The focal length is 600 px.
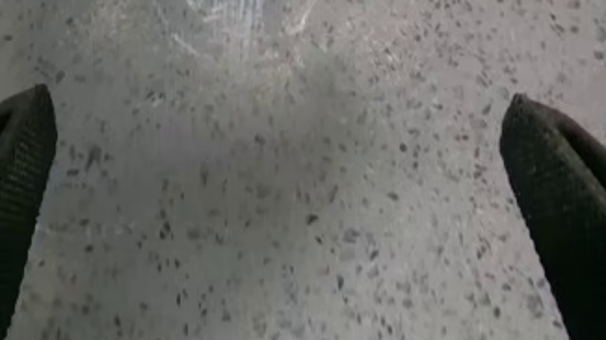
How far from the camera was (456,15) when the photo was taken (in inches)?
8.49

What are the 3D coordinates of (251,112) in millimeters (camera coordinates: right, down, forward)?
(-18, -20, 201)

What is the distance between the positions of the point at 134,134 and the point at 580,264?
0.139 metres

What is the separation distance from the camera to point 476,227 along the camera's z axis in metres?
0.208

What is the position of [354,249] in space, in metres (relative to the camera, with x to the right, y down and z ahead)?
(0.016, 0.026, 0.202)

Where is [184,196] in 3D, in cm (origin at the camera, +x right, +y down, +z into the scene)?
(-3.9, 0.8, 19.5)

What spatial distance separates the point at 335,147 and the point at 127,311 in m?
0.086

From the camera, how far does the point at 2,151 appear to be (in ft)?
0.299

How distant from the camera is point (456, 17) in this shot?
0.708ft

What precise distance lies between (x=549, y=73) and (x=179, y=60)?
128 mm

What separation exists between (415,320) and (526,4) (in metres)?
0.117

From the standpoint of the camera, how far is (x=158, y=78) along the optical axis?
0.198m

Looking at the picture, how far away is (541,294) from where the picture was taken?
20.9cm

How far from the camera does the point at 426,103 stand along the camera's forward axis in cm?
21.1

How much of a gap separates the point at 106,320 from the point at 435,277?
0.351 feet

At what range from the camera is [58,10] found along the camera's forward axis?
19.5 cm

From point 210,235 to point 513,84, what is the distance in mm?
116

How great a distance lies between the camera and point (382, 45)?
0.211 m
